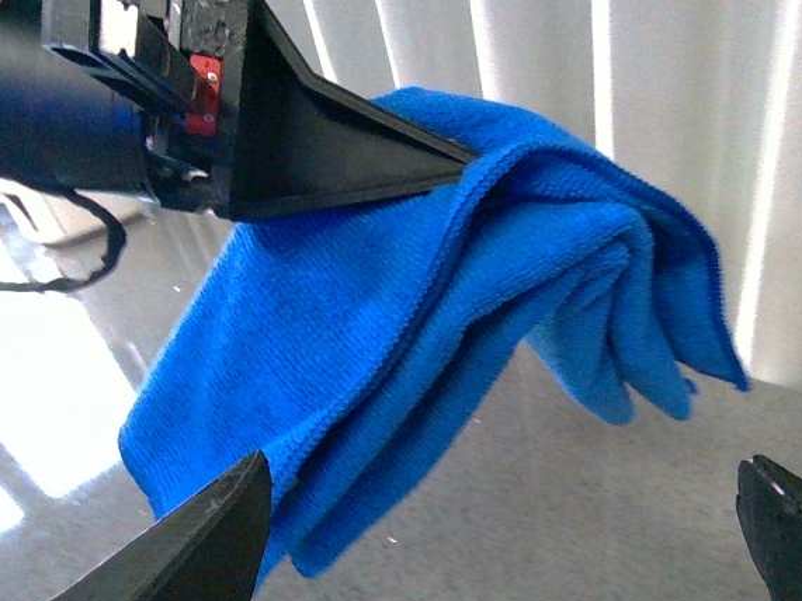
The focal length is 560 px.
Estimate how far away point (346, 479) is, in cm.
15.5
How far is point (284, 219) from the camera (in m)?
0.18
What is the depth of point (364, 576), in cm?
45.3
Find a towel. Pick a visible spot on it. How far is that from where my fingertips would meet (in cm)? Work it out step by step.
Where the fingertips would meet: pixel (493, 469), depth ≈ 10.0 cm
Towel: pixel (344, 336), depth ≈ 16.8 cm
Forward = object depth - fingertip depth = 16.8 - 10.0 = 6.8 cm
Right of the fingertips ≈ -3.9 cm
Down from the fingertips ≈ -2.5 cm
Straight-line distance = √(forward² + right² + down²) = √(6.8² + (-3.9)² + (-2.5)²) = 8.2 cm
